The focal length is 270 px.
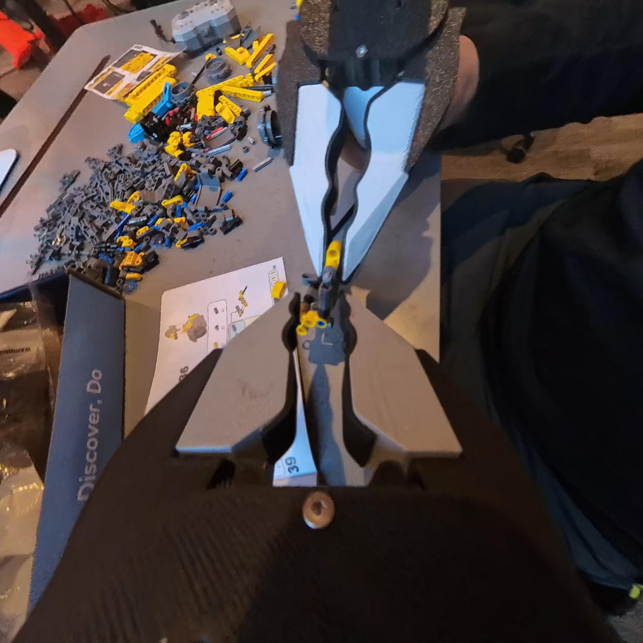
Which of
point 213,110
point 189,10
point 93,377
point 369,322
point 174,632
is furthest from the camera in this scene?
point 189,10

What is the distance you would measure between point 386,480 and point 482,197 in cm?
40.6

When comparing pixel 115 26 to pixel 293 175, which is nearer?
pixel 293 175

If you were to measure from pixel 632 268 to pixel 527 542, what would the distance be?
19.5 cm

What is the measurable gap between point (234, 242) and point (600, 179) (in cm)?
132.7

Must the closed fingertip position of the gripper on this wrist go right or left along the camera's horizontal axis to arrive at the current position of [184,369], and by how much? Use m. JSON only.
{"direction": "left", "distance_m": 0.114}

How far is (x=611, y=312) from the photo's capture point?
16.5 centimetres

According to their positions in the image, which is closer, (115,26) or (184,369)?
(184,369)

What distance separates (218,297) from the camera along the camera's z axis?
25.3 centimetres

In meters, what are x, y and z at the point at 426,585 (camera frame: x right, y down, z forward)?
(0.016, 0.041, 0.041)

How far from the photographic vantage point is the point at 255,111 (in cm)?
35.0

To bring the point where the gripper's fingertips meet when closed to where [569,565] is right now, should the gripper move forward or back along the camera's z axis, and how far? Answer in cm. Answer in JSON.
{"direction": "back", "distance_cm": 10.5}

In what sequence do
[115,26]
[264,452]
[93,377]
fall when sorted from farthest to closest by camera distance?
1. [115,26]
2. [93,377]
3. [264,452]

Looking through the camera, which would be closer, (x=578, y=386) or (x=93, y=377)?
(x=578, y=386)

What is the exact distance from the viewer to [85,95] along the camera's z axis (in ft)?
1.540

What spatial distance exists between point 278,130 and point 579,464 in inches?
15.94

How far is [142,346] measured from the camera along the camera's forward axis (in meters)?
0.251

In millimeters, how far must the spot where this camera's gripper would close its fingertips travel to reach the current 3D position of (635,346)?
181

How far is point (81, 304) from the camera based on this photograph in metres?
0.225

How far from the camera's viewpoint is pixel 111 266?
11.42 inches

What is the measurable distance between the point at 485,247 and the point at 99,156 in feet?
1.782

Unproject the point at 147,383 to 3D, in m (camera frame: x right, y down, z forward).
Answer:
(-0.152, 0.054, 0.235)

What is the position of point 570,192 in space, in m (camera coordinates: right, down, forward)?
(0.293, -0.152, 0.317)

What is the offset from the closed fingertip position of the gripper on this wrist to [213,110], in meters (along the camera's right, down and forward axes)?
(-0.144, -0.267, 0.208)

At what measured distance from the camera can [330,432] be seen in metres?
0.191

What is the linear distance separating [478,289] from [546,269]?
0.102 metres

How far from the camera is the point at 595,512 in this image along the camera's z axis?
20.9 centimetres
